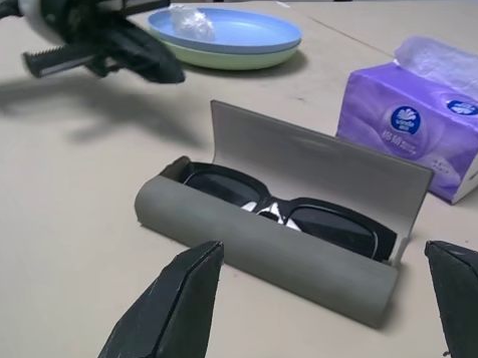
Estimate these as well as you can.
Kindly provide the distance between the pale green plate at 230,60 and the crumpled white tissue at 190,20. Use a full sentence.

Measured point to point, the pale green plate at 230,60 and the crumpled white tissue at 190,20 are 6.7 centimeters apart.

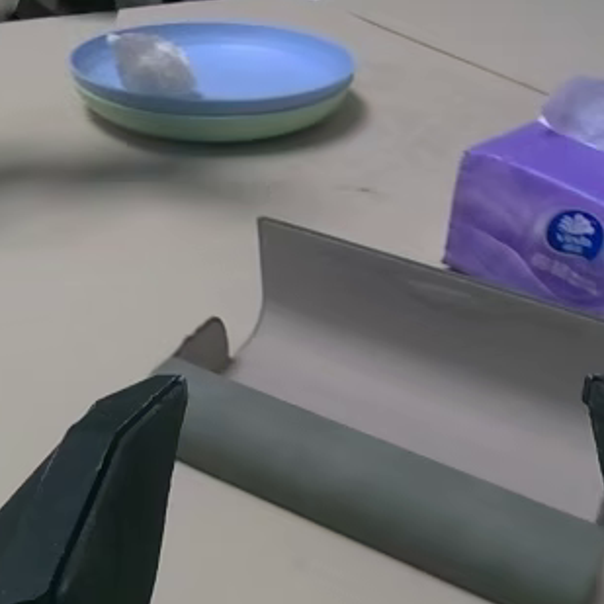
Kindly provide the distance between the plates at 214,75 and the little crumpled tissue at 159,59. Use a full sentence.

Measured point to point, the plates at 214,75 and the little crumpled tissue at 159,59 are 9.6 centimeters apart.

